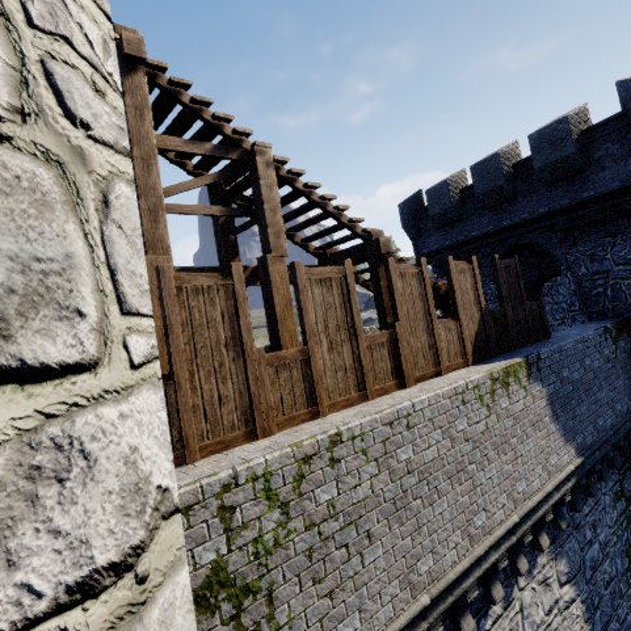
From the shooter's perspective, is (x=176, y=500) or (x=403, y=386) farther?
(x=403, y=386)

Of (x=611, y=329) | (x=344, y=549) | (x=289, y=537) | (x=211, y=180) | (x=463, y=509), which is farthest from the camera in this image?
(x=611, y=329)

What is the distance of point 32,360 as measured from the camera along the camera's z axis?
1154 millimetres

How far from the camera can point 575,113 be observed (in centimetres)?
1380

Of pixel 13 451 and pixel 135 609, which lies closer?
pixel 13 451

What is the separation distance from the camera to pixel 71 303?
127 centimetres

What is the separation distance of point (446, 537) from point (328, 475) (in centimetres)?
255

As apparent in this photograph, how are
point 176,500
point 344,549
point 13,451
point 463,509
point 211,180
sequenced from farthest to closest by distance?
1. point 463,509
2. point 211,180
3. point 344,549
4. point 176,500
5. point 13,451

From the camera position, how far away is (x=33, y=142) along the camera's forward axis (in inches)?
48.7

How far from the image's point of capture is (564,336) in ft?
37.0

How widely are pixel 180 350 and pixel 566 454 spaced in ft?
28.5

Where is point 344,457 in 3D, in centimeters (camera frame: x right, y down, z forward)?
(33, 172, 522)

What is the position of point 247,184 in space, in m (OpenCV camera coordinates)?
(-1.31, -2.48, 7.73)

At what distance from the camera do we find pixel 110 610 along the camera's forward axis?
4.10 feet

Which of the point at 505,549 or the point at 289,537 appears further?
the point at 505,549

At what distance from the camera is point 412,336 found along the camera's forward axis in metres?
7.53

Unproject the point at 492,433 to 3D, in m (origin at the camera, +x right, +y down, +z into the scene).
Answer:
(3.01, 2.02, 7.59)

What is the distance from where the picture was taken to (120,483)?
133 centimetres

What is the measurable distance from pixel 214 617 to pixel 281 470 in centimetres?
142

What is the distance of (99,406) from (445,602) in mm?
6699

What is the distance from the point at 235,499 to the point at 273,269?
3506mm

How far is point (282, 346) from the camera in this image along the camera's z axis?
21.3 ft

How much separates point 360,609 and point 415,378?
3.47 meters
